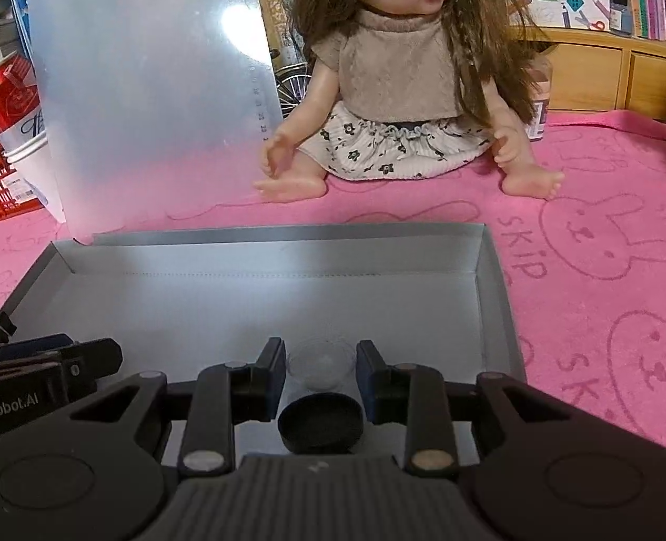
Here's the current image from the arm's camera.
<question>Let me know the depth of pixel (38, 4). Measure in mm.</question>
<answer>Maybe 227 millimetres.</answer>
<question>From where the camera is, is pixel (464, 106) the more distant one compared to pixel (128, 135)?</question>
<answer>No.</answer>
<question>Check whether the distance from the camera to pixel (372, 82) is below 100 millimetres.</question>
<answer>No.</answer>
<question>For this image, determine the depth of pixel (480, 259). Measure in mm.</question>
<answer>190 millimetres.</answer>
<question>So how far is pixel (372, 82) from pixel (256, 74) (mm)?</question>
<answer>Approximately 93 millimetres.</answer>
